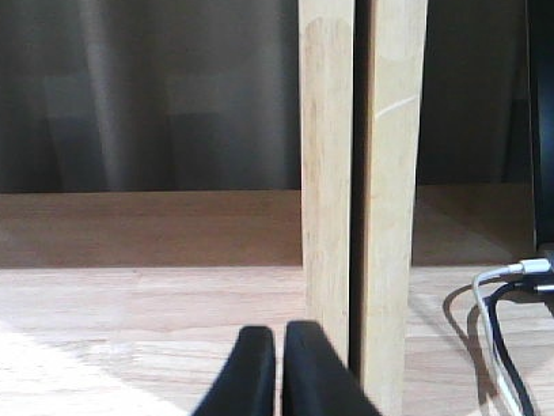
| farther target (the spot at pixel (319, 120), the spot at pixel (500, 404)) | The spot at pixel (500, 404). |
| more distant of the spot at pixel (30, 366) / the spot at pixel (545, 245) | The spot at pixel (545, 245). |
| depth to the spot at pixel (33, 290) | 17.5in. |
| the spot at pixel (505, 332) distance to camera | 15.3in. |
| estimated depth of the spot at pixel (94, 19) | 22.7in. |
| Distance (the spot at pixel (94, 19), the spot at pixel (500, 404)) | 17.4in. |
